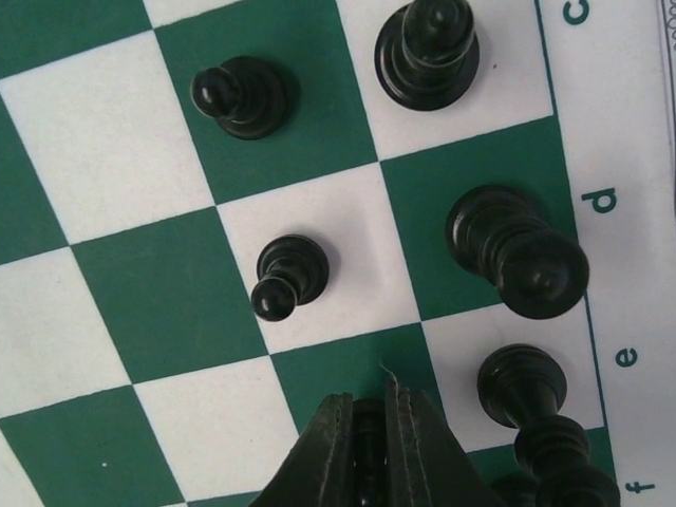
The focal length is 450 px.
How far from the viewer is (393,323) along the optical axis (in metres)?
0.104

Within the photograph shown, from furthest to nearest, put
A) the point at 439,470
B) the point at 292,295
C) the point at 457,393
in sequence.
the point at 457,393 > the point at 292,295 > the point at 439,470

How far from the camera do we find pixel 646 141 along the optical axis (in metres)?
0.087

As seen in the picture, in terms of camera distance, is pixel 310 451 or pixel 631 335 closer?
pixel 310 451

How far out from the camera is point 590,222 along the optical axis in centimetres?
9.3

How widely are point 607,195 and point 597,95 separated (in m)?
0.020

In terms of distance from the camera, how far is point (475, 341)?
0.102 meters

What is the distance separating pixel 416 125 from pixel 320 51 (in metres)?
0.024

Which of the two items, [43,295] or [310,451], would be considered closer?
[310,451]

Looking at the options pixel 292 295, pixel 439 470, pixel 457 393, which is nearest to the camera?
pixel 439 470

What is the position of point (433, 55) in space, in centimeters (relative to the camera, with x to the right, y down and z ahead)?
(1.3, -2.7, 6.2)

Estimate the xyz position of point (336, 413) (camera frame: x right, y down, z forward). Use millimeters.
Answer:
(0, 28, 80)

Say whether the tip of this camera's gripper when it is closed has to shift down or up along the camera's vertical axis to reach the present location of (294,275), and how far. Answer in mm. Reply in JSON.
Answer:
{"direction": "up", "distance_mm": 30}

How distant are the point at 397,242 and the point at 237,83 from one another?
1.78 inches

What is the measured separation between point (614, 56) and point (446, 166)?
0.038 metres

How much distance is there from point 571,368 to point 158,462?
0.107 m

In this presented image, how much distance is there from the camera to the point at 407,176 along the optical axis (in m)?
0.095

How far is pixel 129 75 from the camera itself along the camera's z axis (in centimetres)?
9.6

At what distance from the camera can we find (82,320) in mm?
113

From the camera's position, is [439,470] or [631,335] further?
[631,335]

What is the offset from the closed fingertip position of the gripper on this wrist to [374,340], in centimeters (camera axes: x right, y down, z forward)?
(0.0, -1.4, 1.1)

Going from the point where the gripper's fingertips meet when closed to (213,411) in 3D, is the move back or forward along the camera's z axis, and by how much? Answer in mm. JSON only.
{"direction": "forward", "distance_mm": 21}

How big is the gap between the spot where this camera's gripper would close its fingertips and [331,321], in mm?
24

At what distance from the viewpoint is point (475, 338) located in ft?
0.336

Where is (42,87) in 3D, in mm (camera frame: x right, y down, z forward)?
(-62, -35, 99)

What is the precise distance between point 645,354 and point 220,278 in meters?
0.099

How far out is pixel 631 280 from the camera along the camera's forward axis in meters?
0.095
